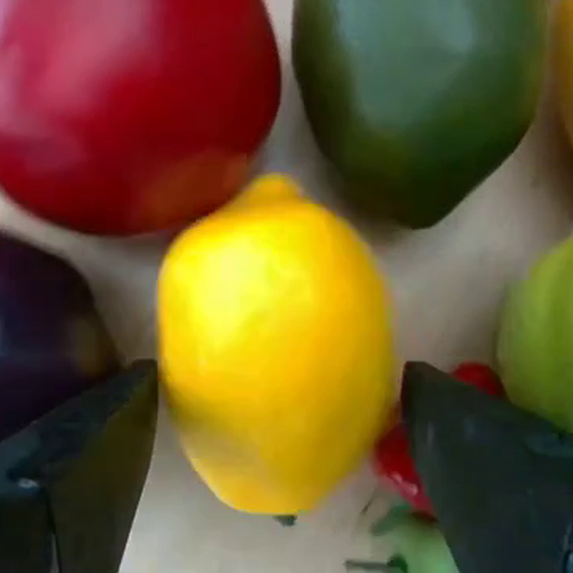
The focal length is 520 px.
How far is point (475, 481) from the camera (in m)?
0.08
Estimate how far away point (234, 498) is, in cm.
10.4
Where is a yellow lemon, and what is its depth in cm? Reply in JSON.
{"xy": [272, 366], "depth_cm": 9.0}
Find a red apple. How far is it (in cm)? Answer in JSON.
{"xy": [107, 104], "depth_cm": 8.9}
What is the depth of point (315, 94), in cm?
10.8
